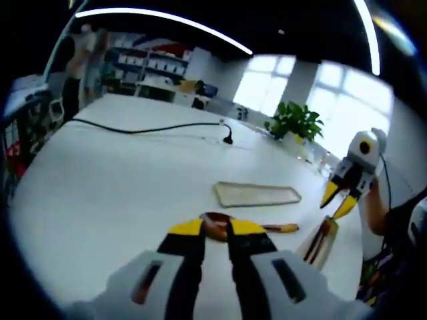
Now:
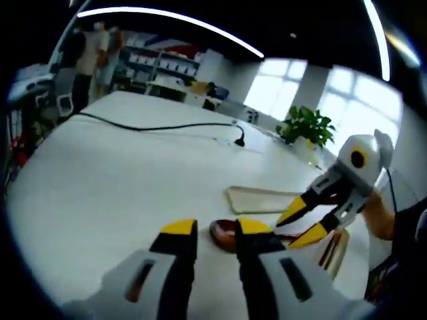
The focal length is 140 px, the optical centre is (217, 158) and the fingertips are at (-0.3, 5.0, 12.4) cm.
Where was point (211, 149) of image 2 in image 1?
[200, 148]
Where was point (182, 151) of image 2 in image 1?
[173, 151]
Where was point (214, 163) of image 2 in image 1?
[203, 161]
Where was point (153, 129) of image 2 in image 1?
[145, 131]
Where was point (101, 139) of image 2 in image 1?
[96, 143]
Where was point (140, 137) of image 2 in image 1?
[132, 140]
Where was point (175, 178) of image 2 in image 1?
[167, 177]
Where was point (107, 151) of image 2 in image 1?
[103, 155]
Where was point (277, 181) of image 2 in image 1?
[266, 175]
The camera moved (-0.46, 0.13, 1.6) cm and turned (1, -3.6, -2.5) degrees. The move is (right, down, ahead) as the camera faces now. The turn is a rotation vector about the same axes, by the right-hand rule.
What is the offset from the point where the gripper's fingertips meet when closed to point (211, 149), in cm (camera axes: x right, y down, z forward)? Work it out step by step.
Same point in image 1: (200, 148)
Lens distortion: small
Corrected for the turn = (200, 148) rotated by (-1, 3.6, 2.5) degrees = (209, 150)
Shift in x = 209 - 211 = -2 px, too small to triangulate
Depth ~ 34.0 cm
Right of the camera = (x - centre x) * depth / focal length = (211 - 217) * 34.0 / 140 = -1.5 cm
Down from the camera = (y - centre y) * depth / focal length = (149 - 158) * 34.0 / 140 = -2.2 cm
From the fingertips = (right, down, depth) - fingertips = (-1.5, -2.2, 34.0) - (-0.3, 5.0, 12.4) = (-1.2, -7.2, 21.6) cm
If I closed now, would that point be between the fingertips? no
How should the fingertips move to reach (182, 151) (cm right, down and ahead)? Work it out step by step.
Same point in image 1: (173, 151)
Lens distortion: small
Corrected for the turn = (173, 151) rotated by (-1, 3.6, 2.5) degrees = (183, 152)
Shift in x = 183 - 182 = 1 px, too small to triangulate
Depth ~ 27.6 cm
Right of the camera ~ -7.1 cm
Down from the camera ~ -1.5 cm
From the fingertips = (right, down, depth) - fingertips = (-7.1, -1.5, 27.6) - (-0.3, 5.0, 12.4) = (-6.8, -6.5, 15.2) cm
If I closed now, would that point be between the fingertips? no
